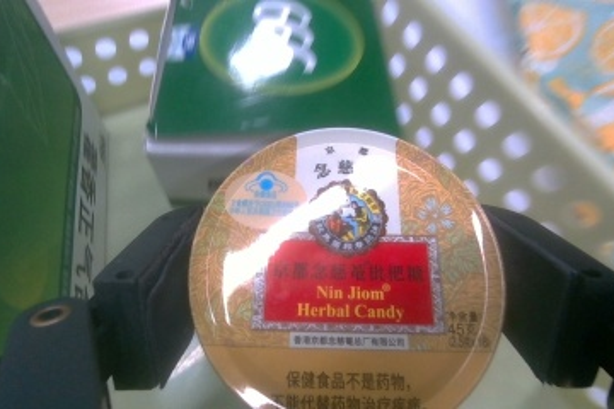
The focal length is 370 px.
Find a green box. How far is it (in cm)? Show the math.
Pixel: (273, 72)
Edges: (152, 100), (393, 100)
Apparent span = 393 − 152 = 241 px
Physical span ≈ 7.3 cm
Distance = focal length × physical span ÷ apparent span = 370 × 7.3 ÷ 241 = 11.2 cm
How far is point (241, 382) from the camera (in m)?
0.067
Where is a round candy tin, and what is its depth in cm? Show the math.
Pixel: (348, 293)
Edges: (191, 268), (500, 268)
Apparent span = 500 − 191 = 309 px
Physical span ≈ 6.0 cm
Distance = focal length × physical span ÷ apparent span = 370 × 6.0 ÷ 309 = 7.2 cm
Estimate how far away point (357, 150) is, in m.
0.079
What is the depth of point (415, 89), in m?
0.159
